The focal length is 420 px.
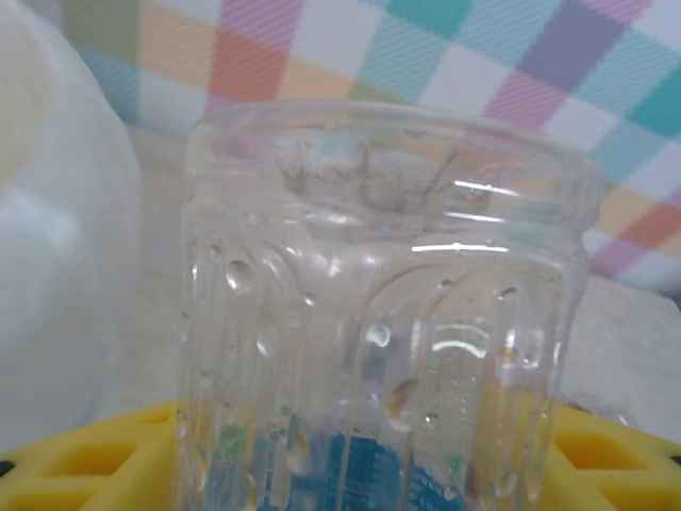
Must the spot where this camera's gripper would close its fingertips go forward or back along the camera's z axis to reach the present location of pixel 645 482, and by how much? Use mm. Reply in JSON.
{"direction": "back", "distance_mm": 37}

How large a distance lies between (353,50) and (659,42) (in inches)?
13.82

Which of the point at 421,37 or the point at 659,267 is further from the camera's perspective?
the point at 659,267

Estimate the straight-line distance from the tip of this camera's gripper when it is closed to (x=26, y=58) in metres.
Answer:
0.175

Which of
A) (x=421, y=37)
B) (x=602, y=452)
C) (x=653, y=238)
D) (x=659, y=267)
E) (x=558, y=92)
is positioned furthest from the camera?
(x=659, y=267)

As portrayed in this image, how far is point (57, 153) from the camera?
0.147 m

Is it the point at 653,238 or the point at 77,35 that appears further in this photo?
the point at 653,238

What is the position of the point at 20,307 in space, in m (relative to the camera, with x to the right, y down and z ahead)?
(-0.095, 0.015, 0.126)

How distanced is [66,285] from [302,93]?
0.463 meters

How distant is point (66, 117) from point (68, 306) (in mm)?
70

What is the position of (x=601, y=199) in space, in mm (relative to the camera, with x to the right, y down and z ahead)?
(417, -89, 645)

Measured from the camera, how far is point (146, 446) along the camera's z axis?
0.222ft

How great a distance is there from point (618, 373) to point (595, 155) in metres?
0.330

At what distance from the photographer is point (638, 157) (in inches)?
23.40

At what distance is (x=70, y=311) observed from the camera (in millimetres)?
155

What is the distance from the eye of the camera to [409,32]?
48.3cm

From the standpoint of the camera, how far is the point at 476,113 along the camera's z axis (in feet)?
1.824

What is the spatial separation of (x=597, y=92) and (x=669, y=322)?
0.500 metres

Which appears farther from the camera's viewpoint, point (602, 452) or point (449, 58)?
point (449, 58)

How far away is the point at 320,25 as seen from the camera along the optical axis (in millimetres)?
482

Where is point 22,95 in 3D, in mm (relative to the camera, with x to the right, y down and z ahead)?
(-113, -59, 151)

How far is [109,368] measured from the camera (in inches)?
15.00

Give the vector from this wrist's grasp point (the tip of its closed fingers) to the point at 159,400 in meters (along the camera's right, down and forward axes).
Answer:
(-0.161, 0.097, 0.288)

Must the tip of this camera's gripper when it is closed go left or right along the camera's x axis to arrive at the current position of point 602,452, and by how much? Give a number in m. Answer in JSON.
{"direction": "right", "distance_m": 0.042}

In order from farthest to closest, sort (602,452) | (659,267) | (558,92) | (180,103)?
1. (659,267)
2. (180,103)
3. (558,92)
4. (602,452)

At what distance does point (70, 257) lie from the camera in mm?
147
